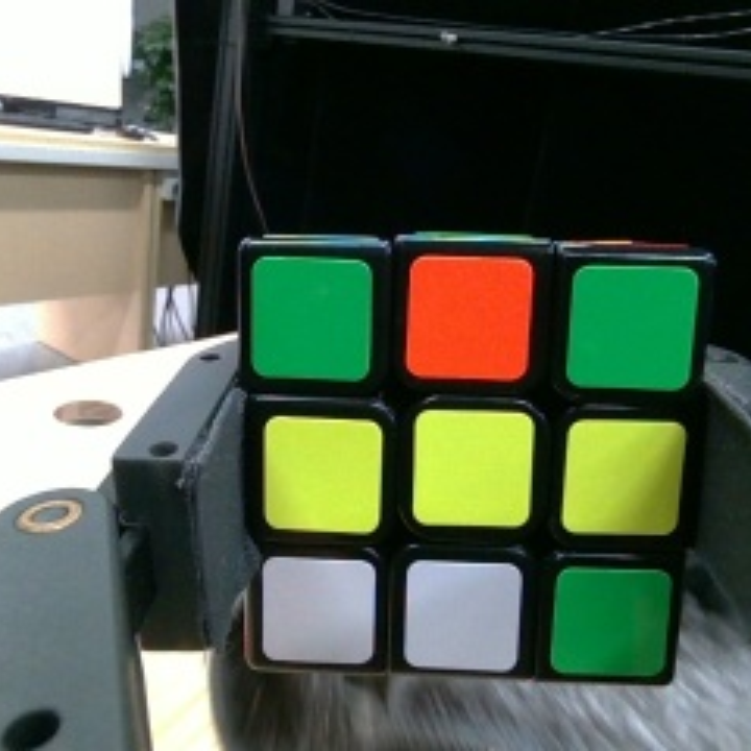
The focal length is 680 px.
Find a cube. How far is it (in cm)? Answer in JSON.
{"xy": [314, 276], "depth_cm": 9.1}
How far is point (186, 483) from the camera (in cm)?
7.4
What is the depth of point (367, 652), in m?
0.097
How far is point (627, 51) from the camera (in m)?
1.078
